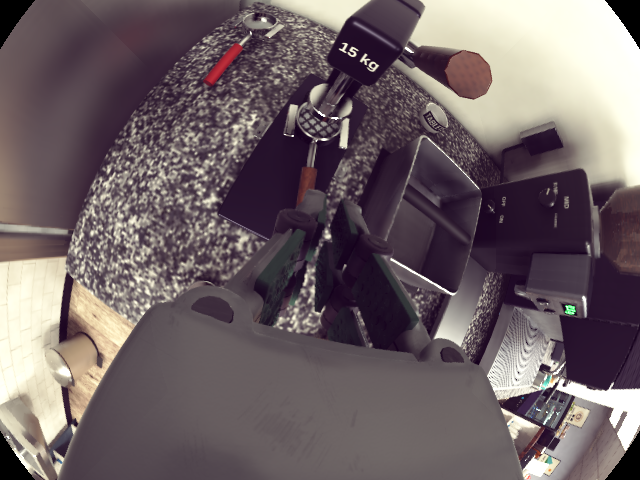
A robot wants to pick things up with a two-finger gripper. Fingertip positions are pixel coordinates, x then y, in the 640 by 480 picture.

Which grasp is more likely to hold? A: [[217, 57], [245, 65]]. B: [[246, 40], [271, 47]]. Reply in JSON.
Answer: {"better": "A", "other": "finger_hits_object"}

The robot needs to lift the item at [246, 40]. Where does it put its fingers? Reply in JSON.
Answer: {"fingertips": [[231, 41], [256, 47]]}

